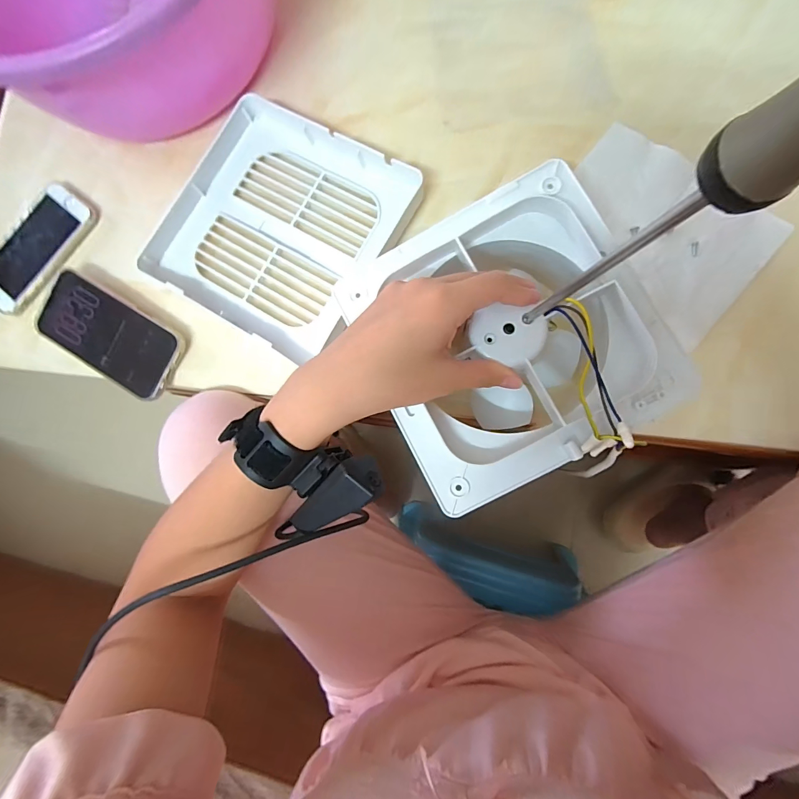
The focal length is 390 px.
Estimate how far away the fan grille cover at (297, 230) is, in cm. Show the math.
Opposite edges: (344, 135), (231, 324)
Real span across the view ≈ 20.6 cm
Apparent span = √((344 - 231)² + (324 - 135)²) = 220 px
Distance = focal length · real span / apparent span = 390 · 20.6 / 220 = 36.5 cm
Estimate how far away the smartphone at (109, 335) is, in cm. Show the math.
Opposite edges: (47, 297), (170, 375)
Real span across the view ≈ 14.1 cm
Apparent span = √((170 - 47)² + (375 - 297)²) = 146 px
Distance = focal length · real span / apparent span = 390 · 14.1 / 146 = 37.7 cm
